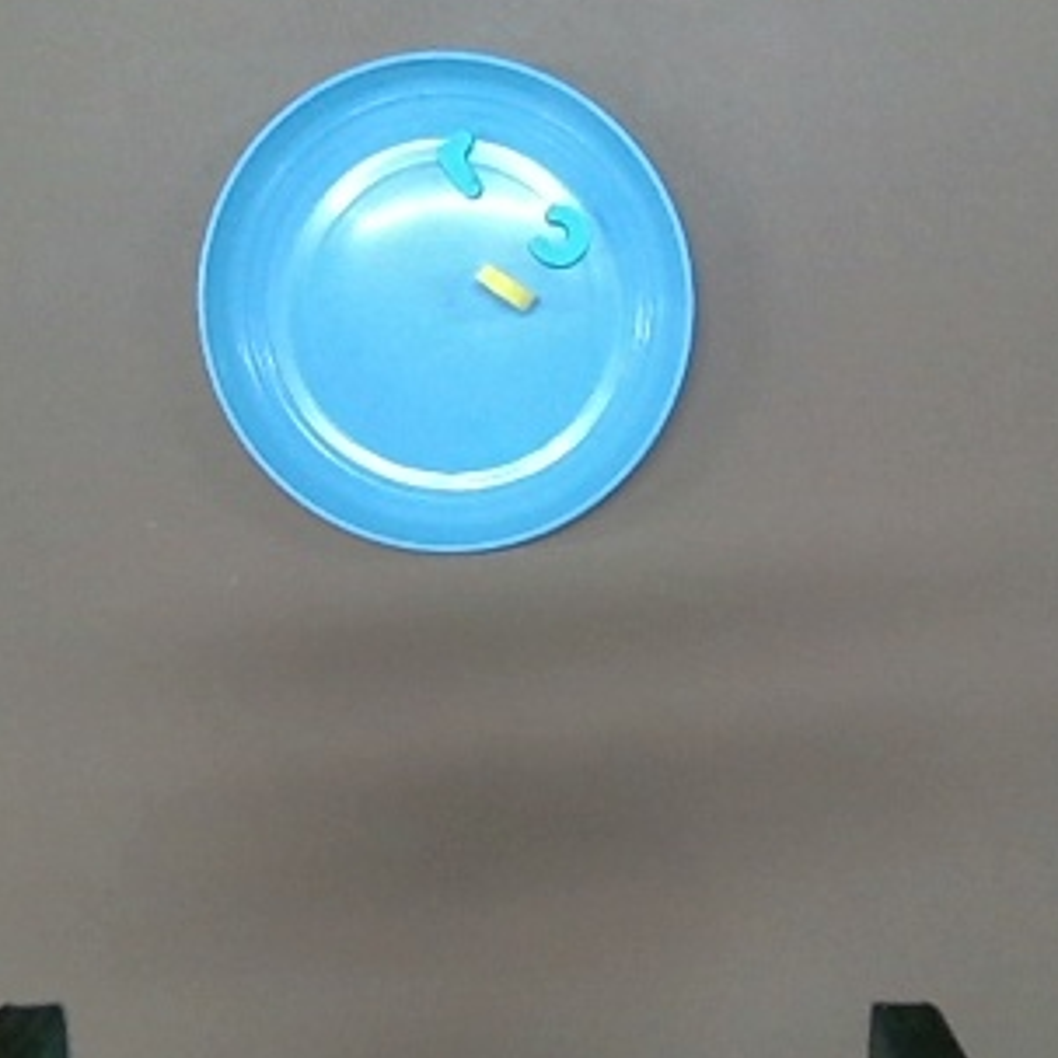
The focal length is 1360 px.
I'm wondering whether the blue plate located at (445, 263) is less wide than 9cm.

no

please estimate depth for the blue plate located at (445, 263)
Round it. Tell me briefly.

About 55cm from the camera.

